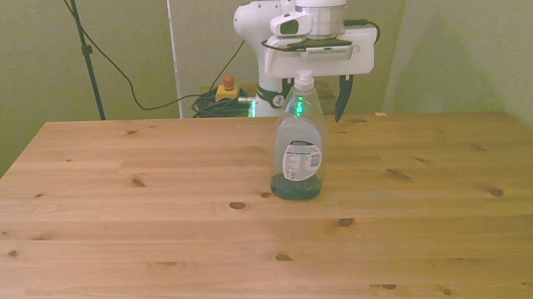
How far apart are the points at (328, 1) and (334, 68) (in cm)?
12.3
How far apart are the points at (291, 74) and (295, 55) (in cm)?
3.6
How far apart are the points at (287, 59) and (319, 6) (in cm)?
10.5
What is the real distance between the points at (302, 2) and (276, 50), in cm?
8.9
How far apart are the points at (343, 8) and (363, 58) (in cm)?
10.1
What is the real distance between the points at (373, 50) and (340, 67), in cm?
6.2
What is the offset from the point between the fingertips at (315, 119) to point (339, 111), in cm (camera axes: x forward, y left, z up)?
-2.1, -4.1, 1.4
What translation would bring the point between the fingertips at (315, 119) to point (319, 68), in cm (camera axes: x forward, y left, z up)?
-6.6, 0.9, 8.9
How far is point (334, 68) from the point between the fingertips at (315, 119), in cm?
11.3
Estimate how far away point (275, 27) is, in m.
0.674
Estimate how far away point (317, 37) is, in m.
0.664
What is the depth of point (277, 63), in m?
0.709
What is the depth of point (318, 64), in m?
0.708
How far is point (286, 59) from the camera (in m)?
0.706
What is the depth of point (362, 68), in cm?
70.9
